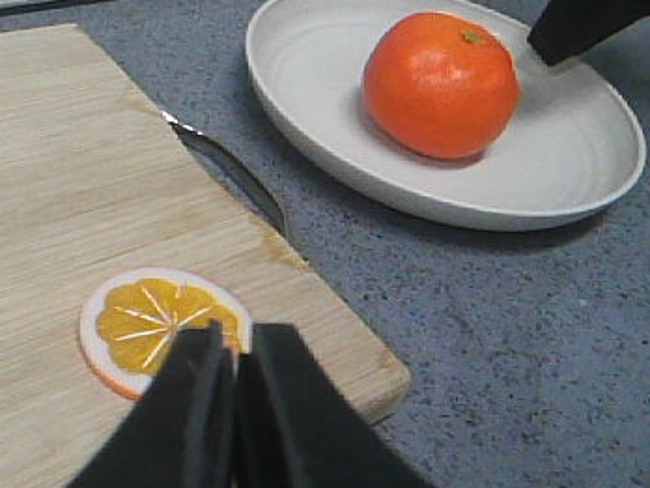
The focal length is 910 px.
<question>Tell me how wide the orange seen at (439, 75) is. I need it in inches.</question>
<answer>2.7in</answer>
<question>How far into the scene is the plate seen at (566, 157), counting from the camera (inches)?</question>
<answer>18.1in</answer>
